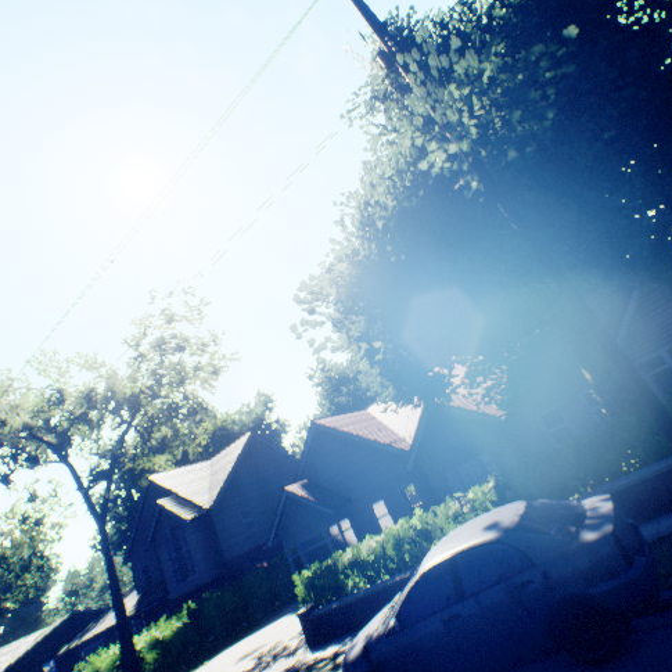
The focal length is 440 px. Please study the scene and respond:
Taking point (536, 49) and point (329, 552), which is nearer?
point (536, 49)

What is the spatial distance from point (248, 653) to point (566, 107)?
20236 millimetres

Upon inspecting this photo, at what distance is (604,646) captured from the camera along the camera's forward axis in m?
5.12

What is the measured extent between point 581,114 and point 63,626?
206 ft

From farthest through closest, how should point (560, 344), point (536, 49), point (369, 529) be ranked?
point (369, 529), point (560, 344), point (536, 49)

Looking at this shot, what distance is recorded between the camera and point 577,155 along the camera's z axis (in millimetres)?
7998

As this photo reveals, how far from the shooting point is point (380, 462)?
77.3 feet

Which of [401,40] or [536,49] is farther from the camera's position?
[401,40]

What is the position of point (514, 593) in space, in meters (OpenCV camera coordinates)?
(2.24, 3.16, 5.62)

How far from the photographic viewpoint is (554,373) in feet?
60.3

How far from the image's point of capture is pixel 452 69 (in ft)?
32.8

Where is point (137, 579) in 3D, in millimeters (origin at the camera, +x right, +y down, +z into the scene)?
(-14253, 17641, 35827)

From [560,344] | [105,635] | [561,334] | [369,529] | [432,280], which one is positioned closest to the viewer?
[432,280]

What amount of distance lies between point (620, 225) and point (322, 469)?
824 inches

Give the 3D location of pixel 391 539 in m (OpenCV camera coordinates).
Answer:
(1.53, 5.30, 12.13)

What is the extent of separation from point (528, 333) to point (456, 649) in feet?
31.3

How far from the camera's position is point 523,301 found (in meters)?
9.65

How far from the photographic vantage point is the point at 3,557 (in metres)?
43.4

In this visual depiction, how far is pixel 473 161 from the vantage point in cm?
744

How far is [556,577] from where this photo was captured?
538cm

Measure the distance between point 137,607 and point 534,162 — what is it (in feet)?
125

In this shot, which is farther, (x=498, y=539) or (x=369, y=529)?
(x=369, y=529)

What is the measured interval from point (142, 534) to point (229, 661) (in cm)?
2028
